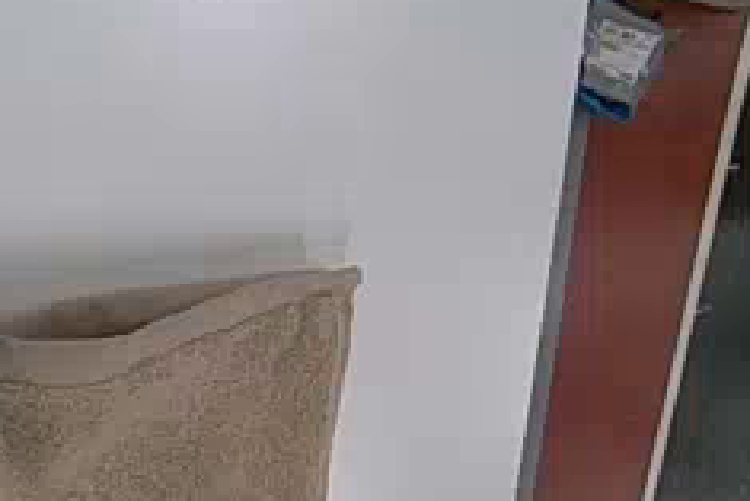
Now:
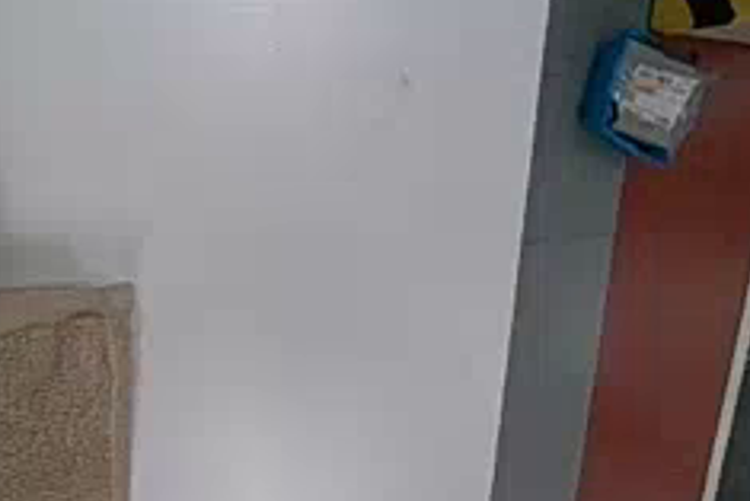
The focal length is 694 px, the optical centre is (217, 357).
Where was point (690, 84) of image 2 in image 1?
[653, 40]
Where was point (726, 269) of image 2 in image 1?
[678, 226]
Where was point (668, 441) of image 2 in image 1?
[624, 393]
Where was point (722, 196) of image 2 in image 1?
[677, 154]
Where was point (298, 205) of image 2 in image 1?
[381, 87]
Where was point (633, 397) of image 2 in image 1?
[593, 349]
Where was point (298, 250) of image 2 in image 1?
[379, 133]
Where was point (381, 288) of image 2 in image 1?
[448, 177]
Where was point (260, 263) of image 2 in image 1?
[346, 143]
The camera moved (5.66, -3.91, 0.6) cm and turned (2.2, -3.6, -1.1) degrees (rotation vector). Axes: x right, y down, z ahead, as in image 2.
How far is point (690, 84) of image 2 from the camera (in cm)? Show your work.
Same point in image 1: (653, 40)
Lens distortion: small
Corrected for the turn = (653, 40) rotated by (-2.2, 3.6, 1.1) degrees = (714, 68)
Disparity in x = 714 - 690 = 24 px
Pixels from centre = 714 - 217 = 497 px
Depth = (focal length × move right - pixels from centre × move ahead) / disparity = (694 × 5.66 - 497 × 0.6) / 24 = (3928.04 - 298.2) / 24 = 3629.84 / 24 = 151.2 cm
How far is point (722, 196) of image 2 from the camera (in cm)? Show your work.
Same point in image 1: (677, 154)
Lens distortion: too large to triangulate
Estimated depth ≈ 206.6 cm
